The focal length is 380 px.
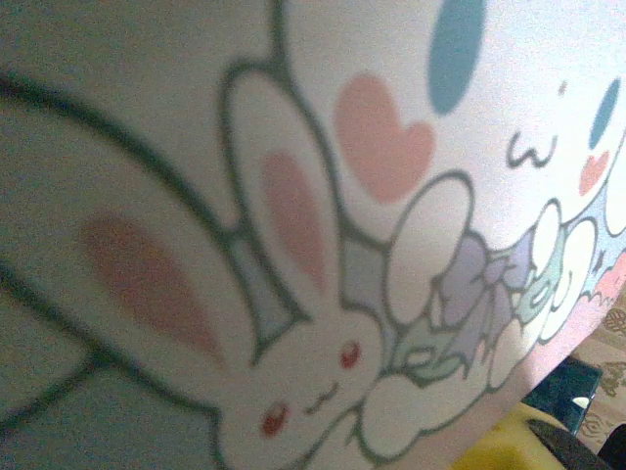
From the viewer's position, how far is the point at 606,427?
0.482 metres

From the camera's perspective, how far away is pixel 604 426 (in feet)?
1.585

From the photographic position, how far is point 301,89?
2.6cm

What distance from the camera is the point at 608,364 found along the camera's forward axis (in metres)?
0.490

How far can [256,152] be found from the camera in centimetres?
2.5

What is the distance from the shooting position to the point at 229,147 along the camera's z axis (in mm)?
24

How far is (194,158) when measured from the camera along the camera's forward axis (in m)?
0.024
